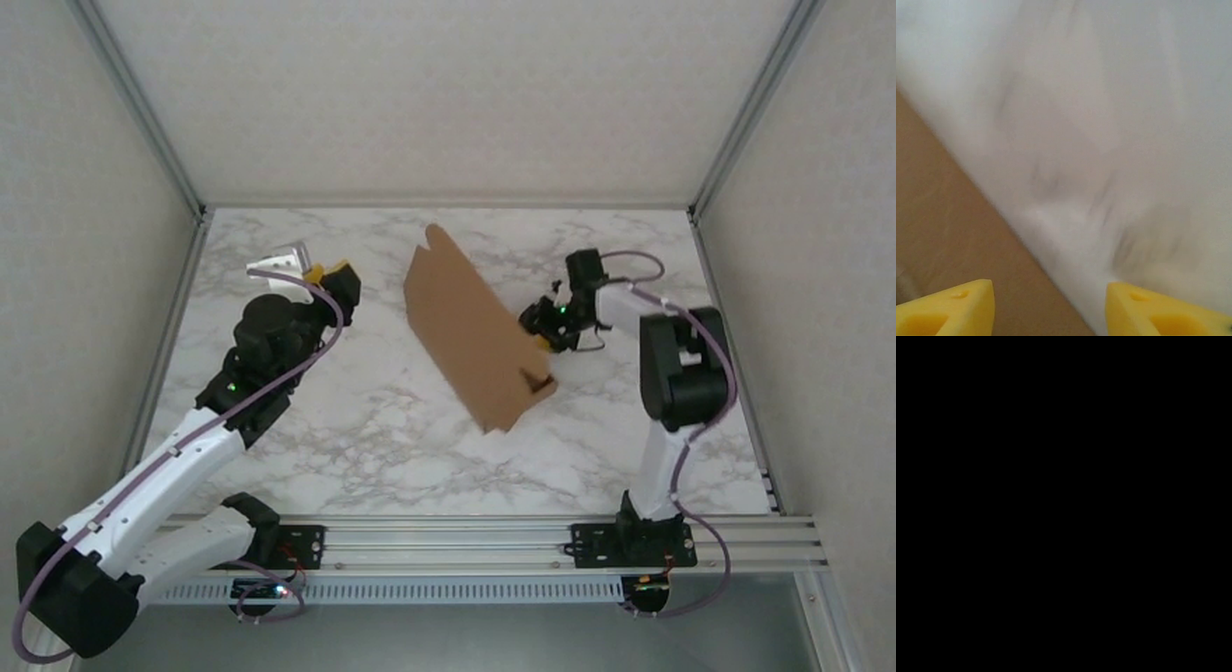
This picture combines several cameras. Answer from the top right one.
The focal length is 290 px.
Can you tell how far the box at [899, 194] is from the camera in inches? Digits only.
4.4
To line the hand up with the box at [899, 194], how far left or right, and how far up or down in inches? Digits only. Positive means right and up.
[-2.3, 0.8]
